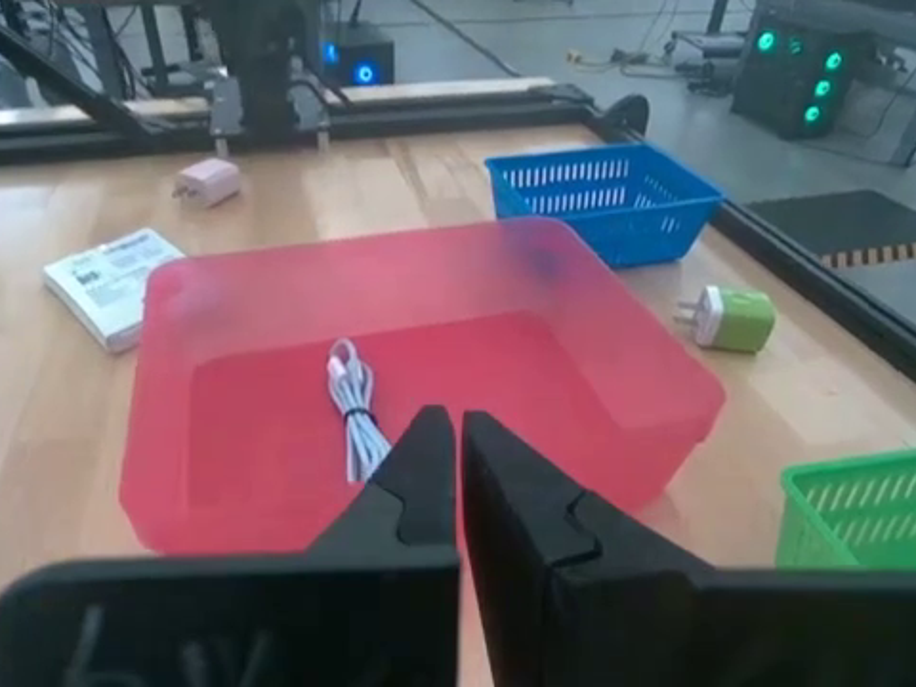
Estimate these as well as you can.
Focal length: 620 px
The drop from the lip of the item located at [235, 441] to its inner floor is 2.5in.
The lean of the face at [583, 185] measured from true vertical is 12°.
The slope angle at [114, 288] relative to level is 1°.
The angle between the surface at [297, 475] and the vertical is 90°.
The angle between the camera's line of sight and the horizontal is 38°.
